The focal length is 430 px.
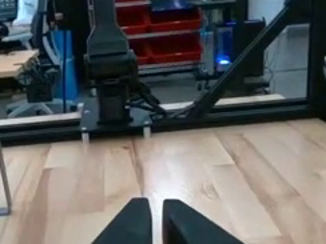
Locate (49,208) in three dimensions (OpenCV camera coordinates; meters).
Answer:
(-0.140, 0.107, 0.517)

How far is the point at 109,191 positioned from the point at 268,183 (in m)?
0.204

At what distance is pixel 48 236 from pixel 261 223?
8.97 inches

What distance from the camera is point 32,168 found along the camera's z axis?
638 millimetres

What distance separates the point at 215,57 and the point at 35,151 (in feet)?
12.970

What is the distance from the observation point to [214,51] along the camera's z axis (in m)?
4.554

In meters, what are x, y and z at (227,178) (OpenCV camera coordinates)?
(0.083, 0.074, 0.577)

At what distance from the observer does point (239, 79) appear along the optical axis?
77.3 centimetres

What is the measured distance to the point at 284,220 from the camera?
471 millimetres

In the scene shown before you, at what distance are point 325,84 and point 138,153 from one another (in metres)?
0.353

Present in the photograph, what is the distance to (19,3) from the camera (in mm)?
4637

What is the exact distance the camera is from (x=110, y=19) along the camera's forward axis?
739 mm

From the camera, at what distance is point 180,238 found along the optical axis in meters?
0.085

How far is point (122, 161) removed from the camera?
25.59 inches

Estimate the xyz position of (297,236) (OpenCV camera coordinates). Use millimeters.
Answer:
(132, 115, 439)

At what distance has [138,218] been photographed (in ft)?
0.299

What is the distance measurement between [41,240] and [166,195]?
0.164 m
